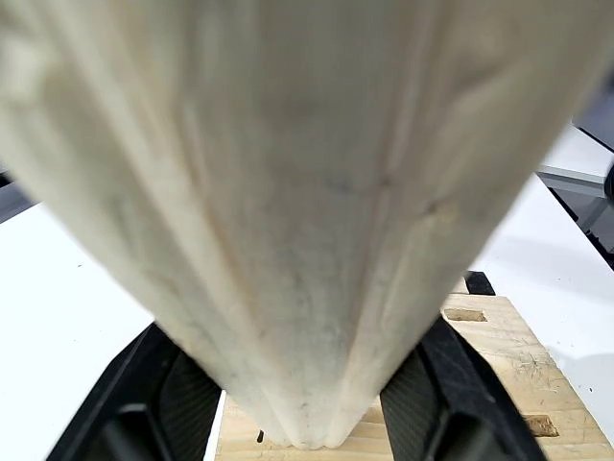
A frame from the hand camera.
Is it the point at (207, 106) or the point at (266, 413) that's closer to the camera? the point at (207, 106)
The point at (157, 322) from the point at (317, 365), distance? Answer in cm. 3.5 cm
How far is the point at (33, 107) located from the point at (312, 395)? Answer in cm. 7.3 cm
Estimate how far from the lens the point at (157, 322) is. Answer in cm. 6.2 cm
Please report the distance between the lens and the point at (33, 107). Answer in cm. 4.2 cm
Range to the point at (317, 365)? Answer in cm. 6.1 cm
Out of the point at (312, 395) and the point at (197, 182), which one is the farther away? the point at (312, 395)
